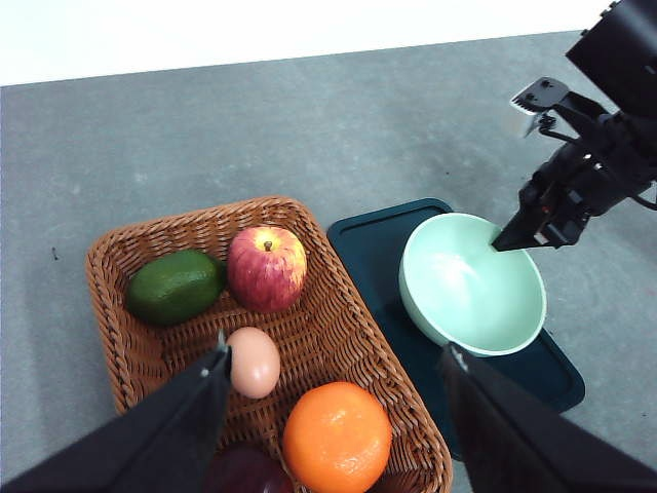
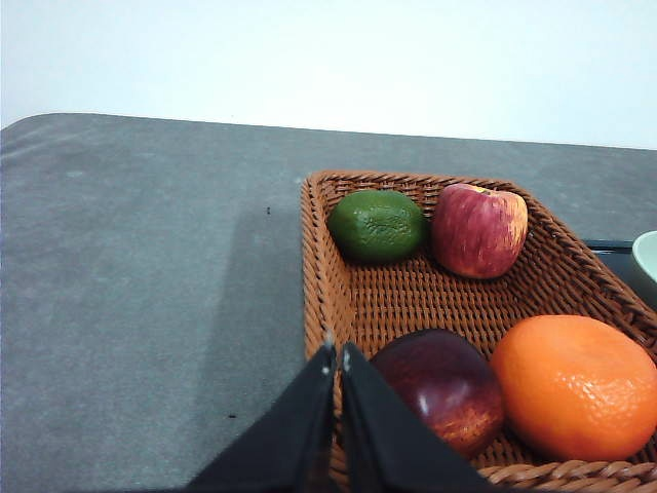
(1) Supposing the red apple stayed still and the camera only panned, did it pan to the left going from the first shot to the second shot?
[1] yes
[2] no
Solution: 1
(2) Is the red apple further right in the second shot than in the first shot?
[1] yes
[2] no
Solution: 1
